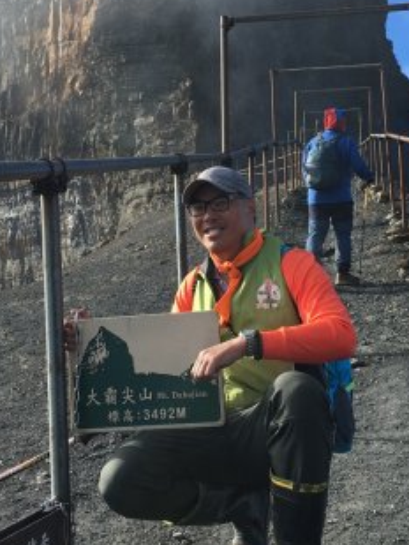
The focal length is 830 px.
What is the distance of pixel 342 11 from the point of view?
870cm

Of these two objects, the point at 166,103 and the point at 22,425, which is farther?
the point at 166,103

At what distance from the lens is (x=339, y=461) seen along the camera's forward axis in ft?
12.2

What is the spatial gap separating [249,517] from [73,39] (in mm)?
50091

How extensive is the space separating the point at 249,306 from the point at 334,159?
19.5ft

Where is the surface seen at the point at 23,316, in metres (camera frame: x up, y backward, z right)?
(-0.49, -9.53, -2.04)

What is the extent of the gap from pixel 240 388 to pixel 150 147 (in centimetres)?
4309

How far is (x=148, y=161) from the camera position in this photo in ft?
13.1

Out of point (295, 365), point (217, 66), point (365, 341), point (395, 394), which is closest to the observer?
point (295, 365)

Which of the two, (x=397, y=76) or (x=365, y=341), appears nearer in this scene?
(x=365, y=341)

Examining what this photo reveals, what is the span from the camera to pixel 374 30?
5414 centimetres

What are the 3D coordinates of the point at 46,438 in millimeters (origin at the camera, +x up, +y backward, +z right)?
(-927, -4830, -890)

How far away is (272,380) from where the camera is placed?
102 inches

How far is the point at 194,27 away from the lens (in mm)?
46655

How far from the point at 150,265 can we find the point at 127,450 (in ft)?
32.1

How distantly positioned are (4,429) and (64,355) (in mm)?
2807

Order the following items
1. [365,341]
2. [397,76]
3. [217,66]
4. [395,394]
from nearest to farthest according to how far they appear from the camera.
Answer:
[395,394]
[365,341]
[217,66]
[397,76]

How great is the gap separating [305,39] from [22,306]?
42.2 meters

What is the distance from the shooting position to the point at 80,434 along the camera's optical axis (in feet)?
8.38

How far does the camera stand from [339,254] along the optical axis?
8511mm

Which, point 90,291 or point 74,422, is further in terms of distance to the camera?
point 90,291

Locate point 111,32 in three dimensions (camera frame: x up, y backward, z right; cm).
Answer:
(1392, -4746, -539)

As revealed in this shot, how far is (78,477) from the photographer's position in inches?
153
